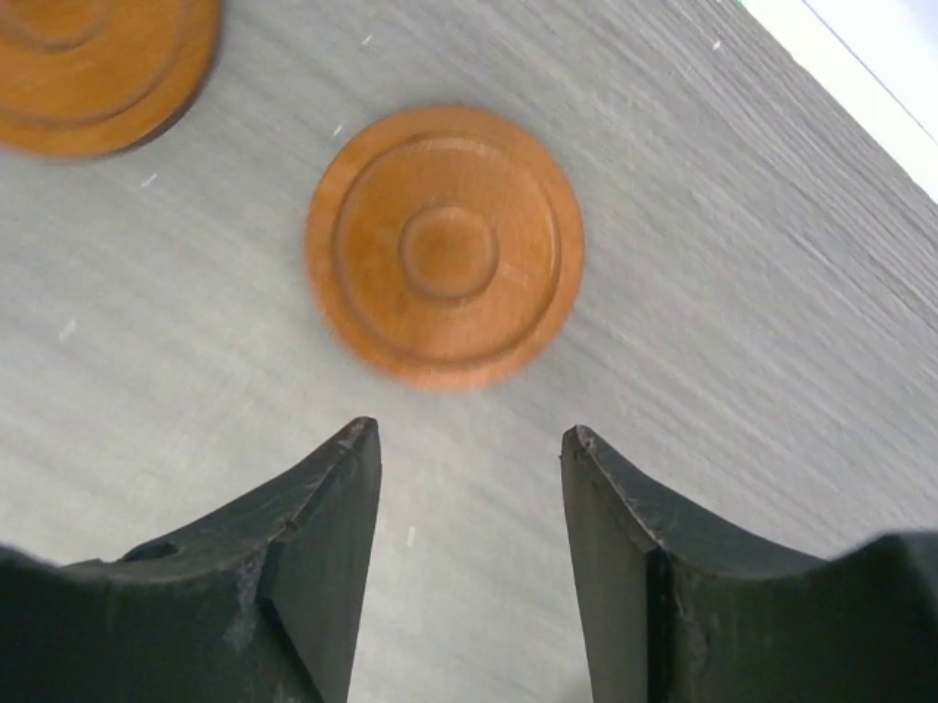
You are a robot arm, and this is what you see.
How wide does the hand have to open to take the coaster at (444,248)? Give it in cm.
11.0cm.

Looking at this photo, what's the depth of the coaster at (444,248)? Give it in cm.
25.1cm.

